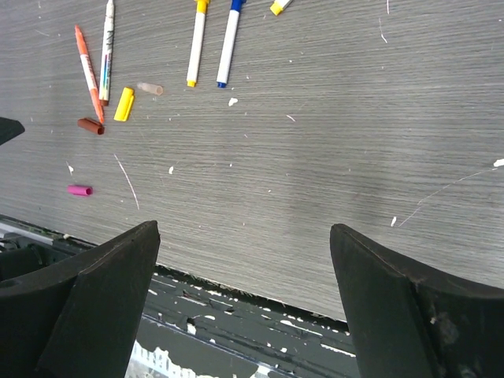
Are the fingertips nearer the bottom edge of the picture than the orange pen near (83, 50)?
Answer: Yes
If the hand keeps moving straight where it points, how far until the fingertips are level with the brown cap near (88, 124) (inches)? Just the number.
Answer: 9.6
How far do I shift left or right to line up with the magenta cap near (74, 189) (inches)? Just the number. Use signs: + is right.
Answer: -9.4
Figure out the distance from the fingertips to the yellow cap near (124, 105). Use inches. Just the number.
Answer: 11.4
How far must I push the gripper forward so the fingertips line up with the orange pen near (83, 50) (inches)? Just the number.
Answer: 12.5
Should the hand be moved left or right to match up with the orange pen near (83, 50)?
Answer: left
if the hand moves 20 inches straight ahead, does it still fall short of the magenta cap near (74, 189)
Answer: No
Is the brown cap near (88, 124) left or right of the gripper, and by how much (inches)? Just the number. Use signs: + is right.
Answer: -8.1
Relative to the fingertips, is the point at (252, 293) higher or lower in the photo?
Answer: Lower
